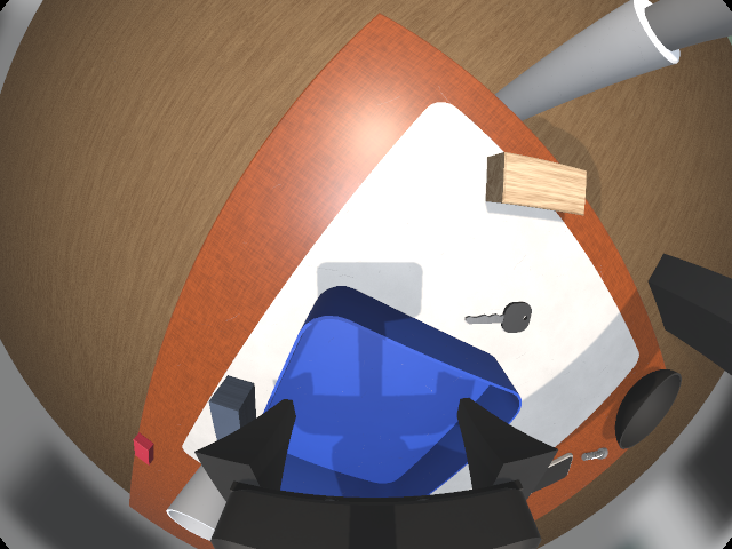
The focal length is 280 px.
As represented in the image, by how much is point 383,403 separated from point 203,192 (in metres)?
1.042

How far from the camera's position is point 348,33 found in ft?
2.457

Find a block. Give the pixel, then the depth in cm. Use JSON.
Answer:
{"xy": [232, 406], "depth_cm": 19.6}

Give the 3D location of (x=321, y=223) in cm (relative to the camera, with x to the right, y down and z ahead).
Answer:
(-3.1, -3.5, 19.1)

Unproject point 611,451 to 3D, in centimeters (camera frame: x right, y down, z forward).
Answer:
(41.4, 29.8, 27.3)

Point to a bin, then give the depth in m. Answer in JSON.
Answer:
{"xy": [380, 399], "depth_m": 0.228}

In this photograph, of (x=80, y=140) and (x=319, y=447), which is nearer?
(x=319, y=447)

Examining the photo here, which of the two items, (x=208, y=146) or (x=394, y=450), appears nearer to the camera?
(x=394, y=450)

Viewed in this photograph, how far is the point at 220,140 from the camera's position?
86.9 cm

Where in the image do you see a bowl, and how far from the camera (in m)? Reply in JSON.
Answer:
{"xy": [649, 407], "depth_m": 0.226}

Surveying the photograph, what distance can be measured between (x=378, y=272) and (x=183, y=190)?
1087 millimetres

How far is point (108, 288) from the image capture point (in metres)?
1.063

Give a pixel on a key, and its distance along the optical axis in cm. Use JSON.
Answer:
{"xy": [507, 318], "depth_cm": 20.2}

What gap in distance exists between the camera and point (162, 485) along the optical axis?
0.330 meters

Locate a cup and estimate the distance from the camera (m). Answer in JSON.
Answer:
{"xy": [198, 506], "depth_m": 0.188}

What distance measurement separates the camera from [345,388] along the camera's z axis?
0.225 metres

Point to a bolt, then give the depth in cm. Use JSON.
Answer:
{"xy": [596, 454], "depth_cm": 25.4}

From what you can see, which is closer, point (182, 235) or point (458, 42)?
point (458, 42)

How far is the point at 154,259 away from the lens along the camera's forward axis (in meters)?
1.006

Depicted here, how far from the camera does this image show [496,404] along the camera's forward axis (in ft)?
0.653

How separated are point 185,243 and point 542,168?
1.197 meters

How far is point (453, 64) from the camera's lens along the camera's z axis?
0.508 feet

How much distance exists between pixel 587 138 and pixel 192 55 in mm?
1678
